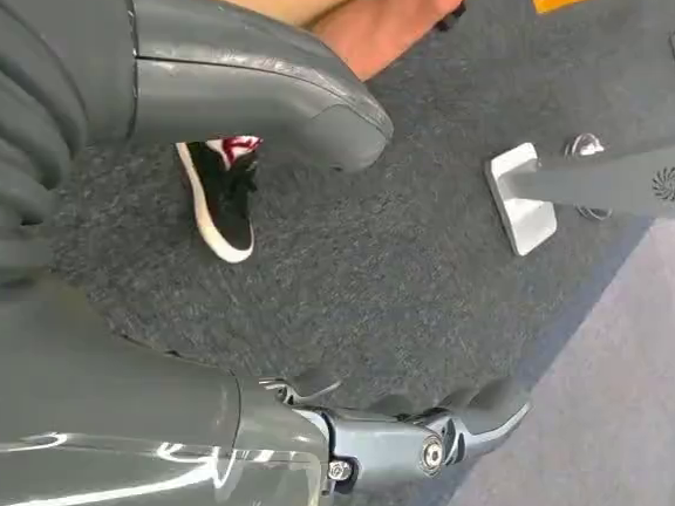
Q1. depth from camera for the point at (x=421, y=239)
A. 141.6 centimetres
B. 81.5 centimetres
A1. A

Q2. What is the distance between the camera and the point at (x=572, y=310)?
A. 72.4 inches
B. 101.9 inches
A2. A

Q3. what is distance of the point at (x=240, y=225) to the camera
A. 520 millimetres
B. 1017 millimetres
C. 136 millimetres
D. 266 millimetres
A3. B

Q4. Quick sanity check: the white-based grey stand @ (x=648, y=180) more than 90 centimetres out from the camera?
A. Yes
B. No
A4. A

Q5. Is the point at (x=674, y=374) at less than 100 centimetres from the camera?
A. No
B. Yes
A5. A

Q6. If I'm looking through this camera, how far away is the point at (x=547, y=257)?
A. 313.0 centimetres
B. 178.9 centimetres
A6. B

